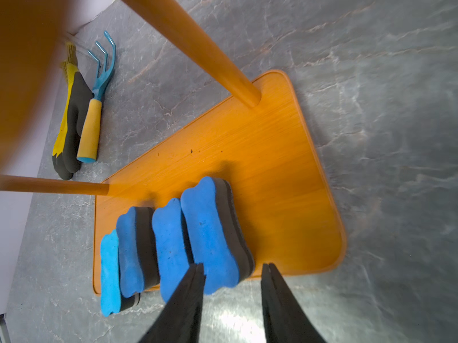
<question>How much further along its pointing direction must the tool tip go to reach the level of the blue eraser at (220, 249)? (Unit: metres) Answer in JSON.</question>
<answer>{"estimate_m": 0.025}</answer>
